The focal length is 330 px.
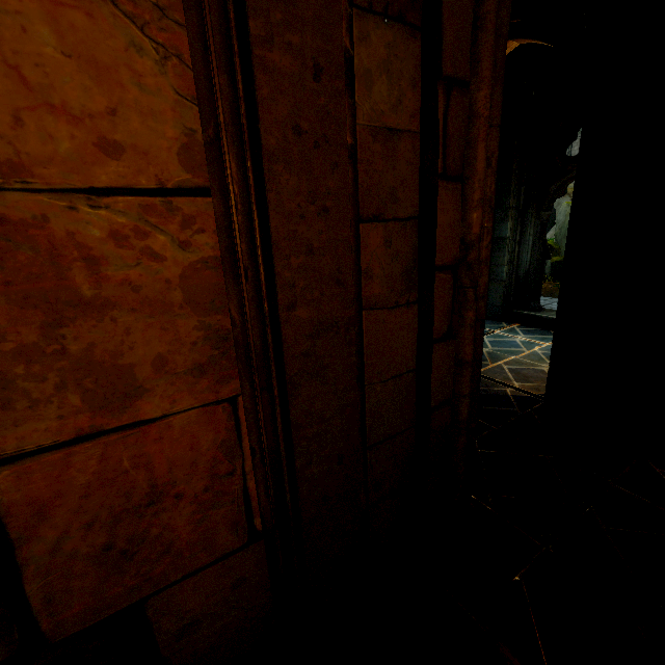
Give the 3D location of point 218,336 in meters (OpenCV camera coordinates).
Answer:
(-0.40, 0.01, 1.17)

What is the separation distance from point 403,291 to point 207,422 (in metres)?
1.01

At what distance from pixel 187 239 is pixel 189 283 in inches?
5.4

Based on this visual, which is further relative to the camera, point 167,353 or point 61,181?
point 167,353

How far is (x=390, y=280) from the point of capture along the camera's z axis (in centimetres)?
150

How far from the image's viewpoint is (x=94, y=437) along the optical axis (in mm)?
1031

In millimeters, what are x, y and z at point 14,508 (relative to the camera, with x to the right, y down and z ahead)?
(-923, 510, 963)

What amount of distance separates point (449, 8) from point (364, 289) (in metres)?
1.10

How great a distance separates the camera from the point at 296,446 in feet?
4.21

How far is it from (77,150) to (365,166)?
0.92 metres

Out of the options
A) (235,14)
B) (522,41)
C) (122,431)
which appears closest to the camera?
(235,14)

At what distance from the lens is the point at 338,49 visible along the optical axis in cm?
104

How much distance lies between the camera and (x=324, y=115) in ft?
3.47

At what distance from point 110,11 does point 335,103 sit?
0.62m

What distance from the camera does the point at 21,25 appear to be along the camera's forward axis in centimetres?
77

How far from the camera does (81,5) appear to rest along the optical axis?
0.81 meters

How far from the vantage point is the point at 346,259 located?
4.00 feet

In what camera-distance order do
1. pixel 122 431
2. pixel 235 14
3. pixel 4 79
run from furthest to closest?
pixel 122 431 → pixel 235 14 → pixel 4 79

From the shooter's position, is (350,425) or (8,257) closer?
(8,257)

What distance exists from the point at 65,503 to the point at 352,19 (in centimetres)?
185

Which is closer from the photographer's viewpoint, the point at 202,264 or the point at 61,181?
the point at 61,181

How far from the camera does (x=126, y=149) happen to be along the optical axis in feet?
3.02

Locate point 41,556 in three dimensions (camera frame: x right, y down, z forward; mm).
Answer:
(-899, 691, 1025)
